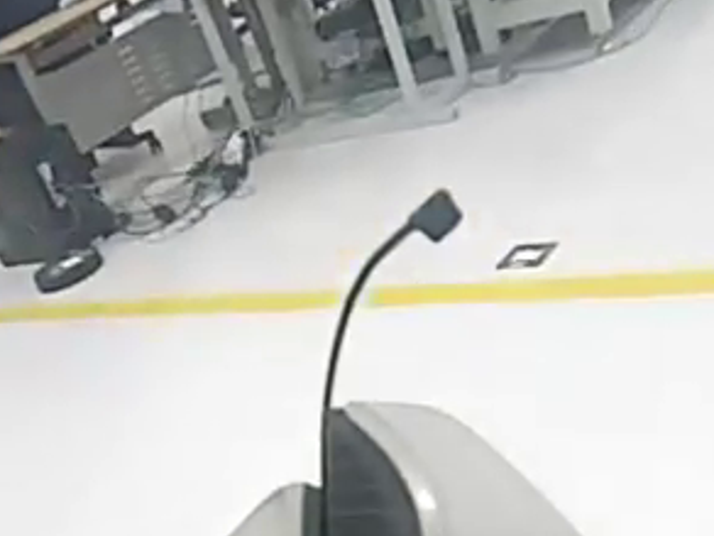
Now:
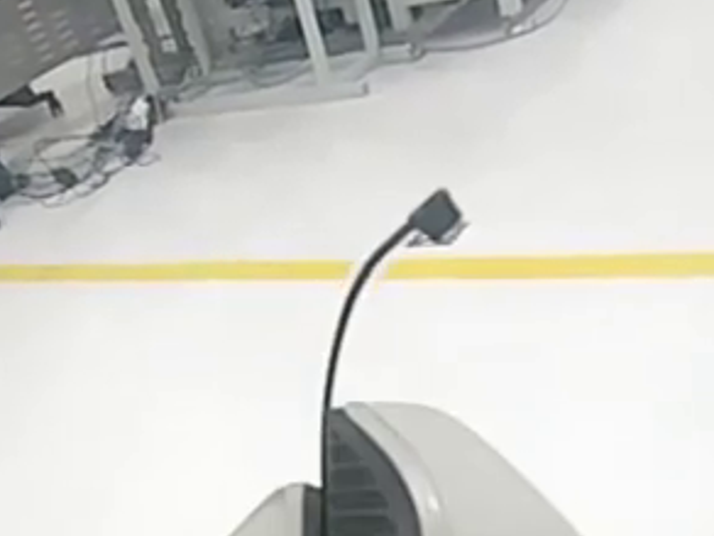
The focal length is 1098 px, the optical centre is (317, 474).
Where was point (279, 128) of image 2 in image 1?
[371, 156]
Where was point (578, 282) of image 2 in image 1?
[668, 299]
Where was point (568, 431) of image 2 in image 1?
[657, 451]
